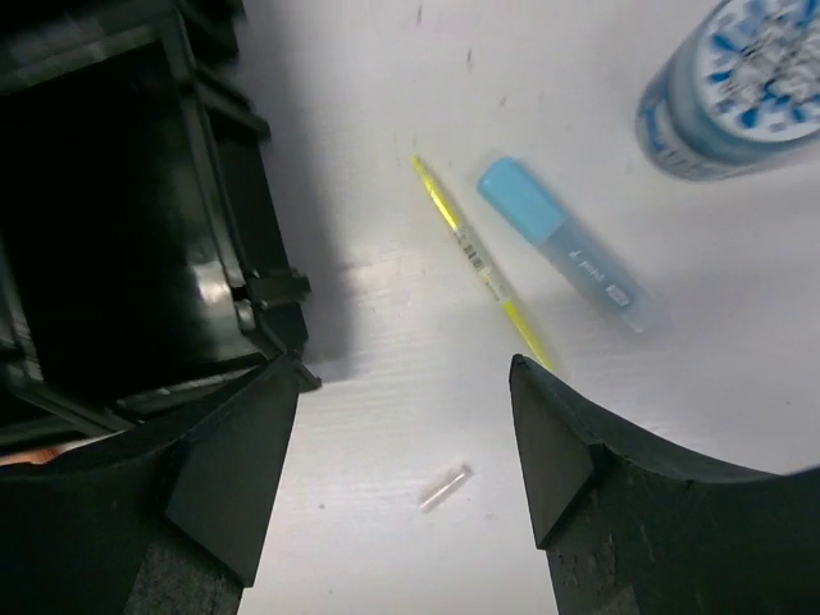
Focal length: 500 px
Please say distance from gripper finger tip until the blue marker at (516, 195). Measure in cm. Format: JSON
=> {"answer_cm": 13.7}
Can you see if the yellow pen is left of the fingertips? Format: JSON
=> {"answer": false}
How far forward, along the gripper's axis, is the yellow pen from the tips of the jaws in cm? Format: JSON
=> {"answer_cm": 11.5}
